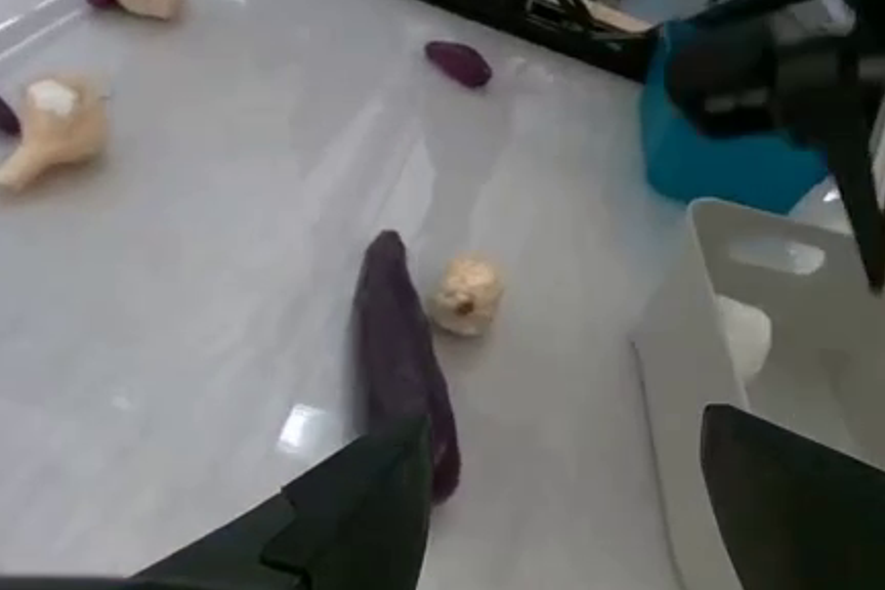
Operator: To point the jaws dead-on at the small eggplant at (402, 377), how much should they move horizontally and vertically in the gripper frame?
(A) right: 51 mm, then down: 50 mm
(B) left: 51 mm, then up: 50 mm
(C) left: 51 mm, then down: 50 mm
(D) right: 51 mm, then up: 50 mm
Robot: C
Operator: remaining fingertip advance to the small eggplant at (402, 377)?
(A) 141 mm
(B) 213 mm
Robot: A
